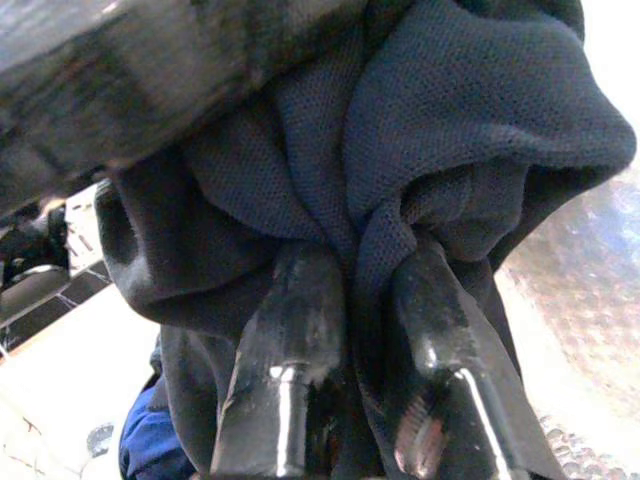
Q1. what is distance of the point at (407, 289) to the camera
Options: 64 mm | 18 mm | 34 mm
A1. 64 mm

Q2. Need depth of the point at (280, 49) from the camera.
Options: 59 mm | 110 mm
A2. 59 mm

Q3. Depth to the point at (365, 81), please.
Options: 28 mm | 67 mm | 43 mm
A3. 67 mm

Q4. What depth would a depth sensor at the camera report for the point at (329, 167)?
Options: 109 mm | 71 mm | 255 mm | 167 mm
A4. 71 mm

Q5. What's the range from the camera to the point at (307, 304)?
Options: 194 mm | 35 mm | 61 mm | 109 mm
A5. 61 mm

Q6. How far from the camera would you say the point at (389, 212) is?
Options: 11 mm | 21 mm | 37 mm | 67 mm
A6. 67 mm

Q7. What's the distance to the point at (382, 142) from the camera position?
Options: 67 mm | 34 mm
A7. 67 mm

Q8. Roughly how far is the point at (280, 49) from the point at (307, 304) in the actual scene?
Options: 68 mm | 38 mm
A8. 38 mm

